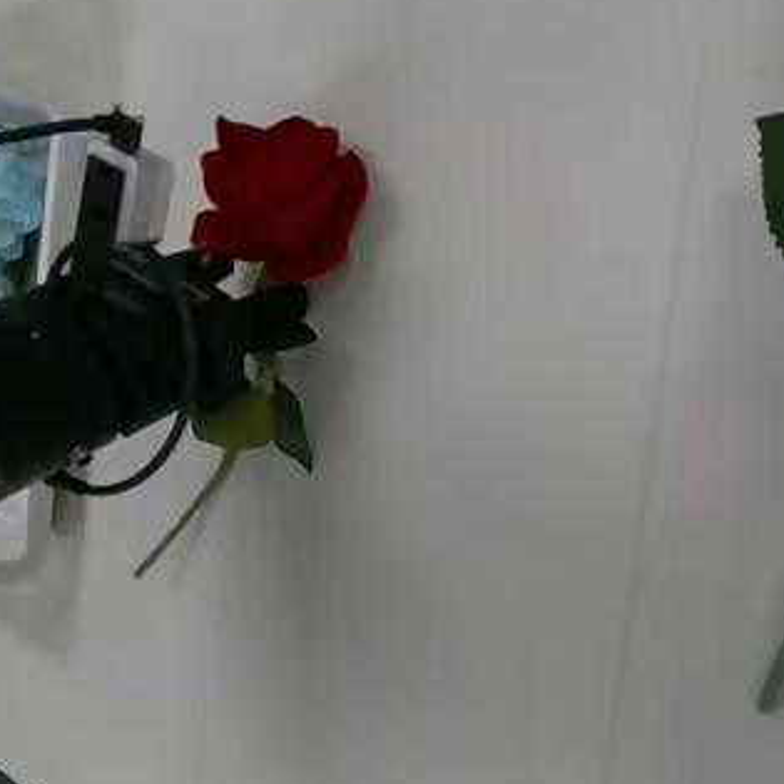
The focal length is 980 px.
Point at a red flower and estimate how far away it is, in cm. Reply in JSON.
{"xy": [294, 200], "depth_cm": 51.1}
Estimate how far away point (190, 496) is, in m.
0.633
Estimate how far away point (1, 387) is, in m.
0.438
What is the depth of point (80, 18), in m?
0.736
